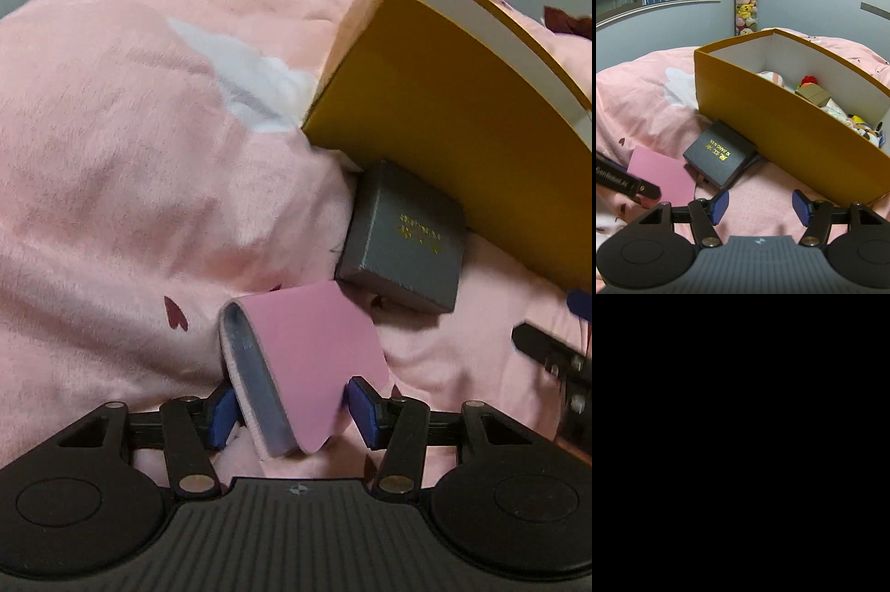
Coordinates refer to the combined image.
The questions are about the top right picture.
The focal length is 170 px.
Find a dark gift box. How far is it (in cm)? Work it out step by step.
Location: (718, 156)
Endpoints: (701, 174), (739, 134)
Apparent size = sqrt((739 - 701)^2 + (174 - 134)^2) = 55 px
Physical size ≈ 7.7 cm
Distance = focal length * physical size / apparent size = 170 * 7.7 / 55 = 23.8 cm
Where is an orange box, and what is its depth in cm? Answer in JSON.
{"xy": [786, 126], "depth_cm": 18.5}
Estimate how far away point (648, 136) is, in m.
0.210
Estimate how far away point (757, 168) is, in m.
0.245
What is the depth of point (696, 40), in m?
1.299
